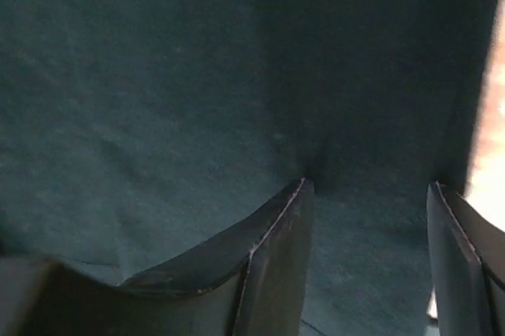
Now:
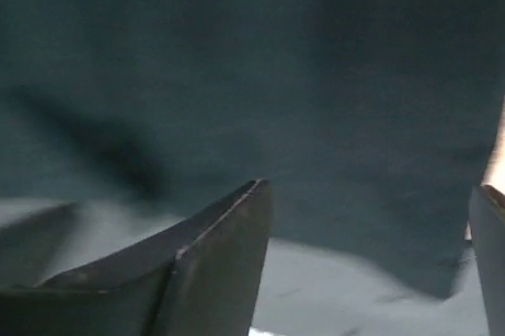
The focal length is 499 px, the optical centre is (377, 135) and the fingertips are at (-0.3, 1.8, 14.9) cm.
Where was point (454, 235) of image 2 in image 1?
[415, 324]
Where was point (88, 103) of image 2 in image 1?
out of view
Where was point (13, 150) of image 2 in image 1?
out of view
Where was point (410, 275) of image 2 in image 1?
out of view
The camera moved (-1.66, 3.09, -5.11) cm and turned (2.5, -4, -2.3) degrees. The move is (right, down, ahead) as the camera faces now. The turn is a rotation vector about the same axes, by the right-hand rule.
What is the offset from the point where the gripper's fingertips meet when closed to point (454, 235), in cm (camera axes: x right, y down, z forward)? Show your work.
Match in image 1: (415, 324)
Lens distortion: small
Corrected for the turn = (415, 324) rotated by (-2.5, 4, 2.3) degrees = (443, 353)
Shift in y = 353 - 235 = 118 px
Pixels from centre = 353 - 135 = 218 px
Depth = (focal length * move down - pixels from centre * move ahead) / shift = (499 * 3.09 - 218 * (-5.11)) / 118 = (1541.91 - (-1113.98)) / 118 = 2655.89 / 118 = 22.5 cm
Right of the camera = (x - centre x) * depth / focal length = (454 - 377) * 22.5 / 499 = 3.5 cm
Down from the camera = (y - centre y) * depth / focal length = (235 - 135) * 22.5 / 499 = 4.5 cm
From the fingertips = (right, down, depth) - fingertips = (3.5, 4.5, 22.5) - (-0.3, 1.8, 14.9) = (3.8, 2.7, 7.6) cm
Between the fingers? no
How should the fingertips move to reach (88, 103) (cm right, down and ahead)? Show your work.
Match in image 1: out of view, so can't triangulate
Depth ~ 24.6 cm
Right of the camera ~ -14.4 cm
Down from the camera ~ -1.6 cm
From the fingertips = (right, down, depth) - fingertips = (-14.4, -1.6, 24.6) - (-0.3, 1.8, 14.9) = (-14.1, -3.4, 9.7) cm
Between the fingers? no
